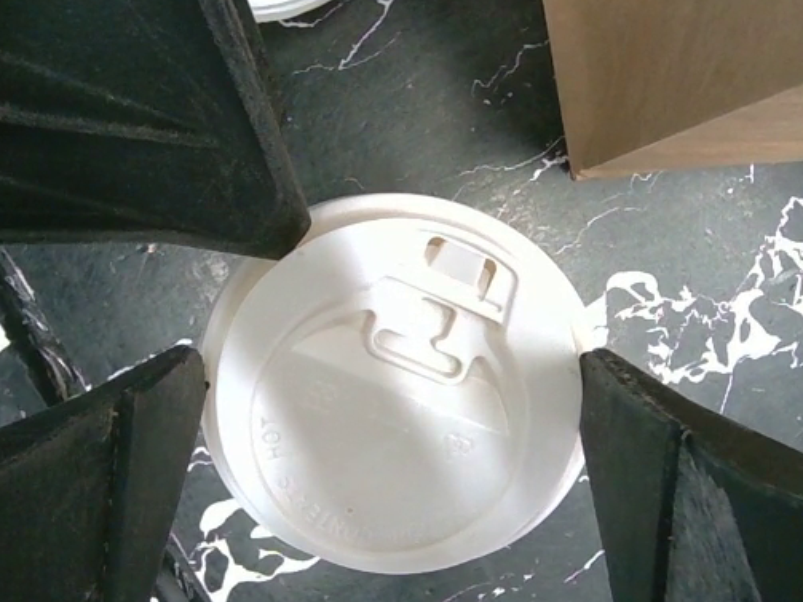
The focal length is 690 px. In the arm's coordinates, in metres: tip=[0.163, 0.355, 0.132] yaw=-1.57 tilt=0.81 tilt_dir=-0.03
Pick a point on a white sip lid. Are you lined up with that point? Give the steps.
White sip lid: pixel (395, 344)
Going straight down, the gripper lands at: (386, 361)
Error right in the picture ≈ 0.002 m
Error up in the picture ≈ 0.004 m
Picture right, in the arm's axes = (cos(yaw), sin(yaw)) = (cos(-1.57), sin(-1.57)) = (0.001, -1.000)
Picture up, in the arm's axes = (-sin(yaw), cos(yaw)) = (1.000, 0.001)
Move = error right · picture right + error up · picture up = 0.002 · (0.001, -1.000) + 0.004 · (1.000, 0.001) = (0.004, -0.002) m
Goal = tip + move = (0.163, 0.355) + (0.004, -0.002) = (0.167, 0.353) m
Distance to move = √(0.004² + (-0.002)²) = 0.004 m
Lined up (within 0.02 m)? 0.004 < 0.02, so yes
